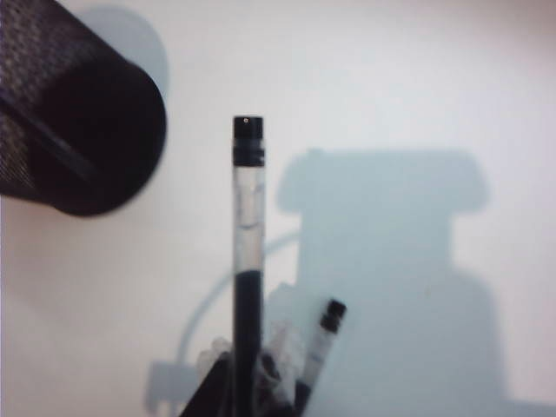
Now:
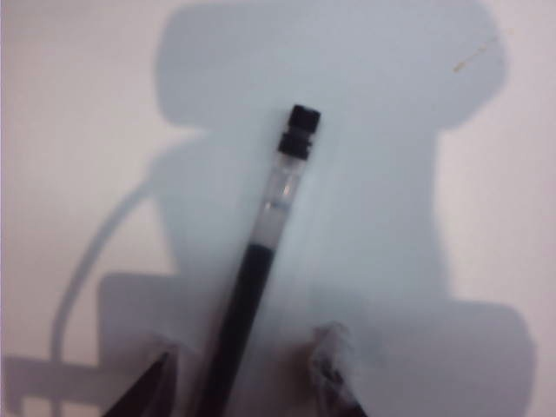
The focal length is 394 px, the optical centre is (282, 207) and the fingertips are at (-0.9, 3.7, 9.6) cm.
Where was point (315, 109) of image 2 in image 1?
[343, 304]
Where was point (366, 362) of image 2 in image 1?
out of view
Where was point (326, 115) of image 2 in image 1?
[348, 307]
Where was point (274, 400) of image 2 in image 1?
out of view
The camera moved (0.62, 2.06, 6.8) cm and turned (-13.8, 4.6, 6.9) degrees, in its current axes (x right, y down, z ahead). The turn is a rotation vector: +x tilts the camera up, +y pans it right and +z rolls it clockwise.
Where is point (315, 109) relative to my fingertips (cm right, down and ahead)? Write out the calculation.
Match in image 1: (343, 304)
Lens distortion: small
With the camera's turn undone = (343, 304) rotated by (13.8, -4.6, -6.9) degrees = (315, 201)
Shift in y = 201 − 109 = 92 px
Pixels from centre = 201 − 207 = -6 px
Depth = (focal length × move down − pixels from centre × move ahead) ÷ shift = (394 × 2.06 − (-6) × 6.8) ÷ 92 = (811.64 − (-40.8)) ÷ 92 = 852.44 ÷ 92 = 9.3 cm
Right of the camera = (x − centre x) × depth ÷ focal length = (315 − 282) × 9.3 ÷ 394 = 0.8 cm
Down from the camera = (y − centre y) × depth ÷ focal length = (109 − 207) × 9.3 ÷ 394 = -2.3 cm
From the fingertips = (right, down, depth) − fingertips = (0.8, -2.3, 9.3) − (-0.9, 3.7, 9.6) = (1.7, -6.0, -0.3) cm
Between the fingers? no
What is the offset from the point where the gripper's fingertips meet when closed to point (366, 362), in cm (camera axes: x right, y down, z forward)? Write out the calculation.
Match in image 1: out of view, so can't triangulate
Depth ≈ 10.3 cm
Right of the camera = (x − centre x) × depth ÷ focal length = (366 − 282) × 10.3 ÷ 394 = 2.2 cm
Down from the camera = (y − centre y) × depth ÷ focal length = (362 − 207) × 10.3 ÷ 394 = 4.1 cm
From the fingertips = (right, down, depth) − fingertips = (2.2, 4.1, 10.3) − (-0.9, 3.7, 9.6) = (3.1, 0.4, 0.7) cm
Between the fingers? maybe
